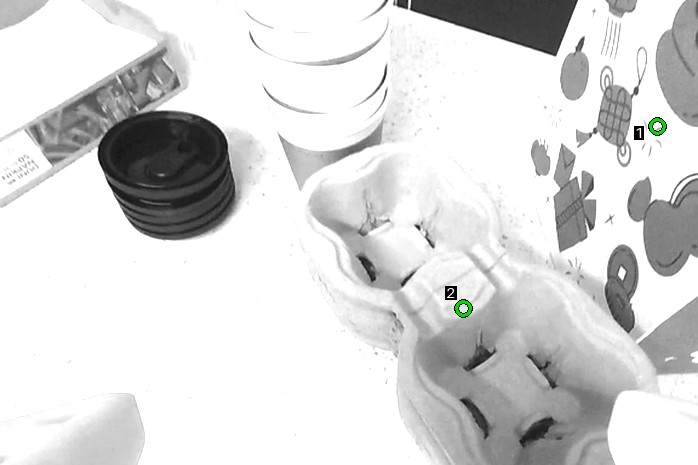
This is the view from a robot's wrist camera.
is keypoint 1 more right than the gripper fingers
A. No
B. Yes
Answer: B
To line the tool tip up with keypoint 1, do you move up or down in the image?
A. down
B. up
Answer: B
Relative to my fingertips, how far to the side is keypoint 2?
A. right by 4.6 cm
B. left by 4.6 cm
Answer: A
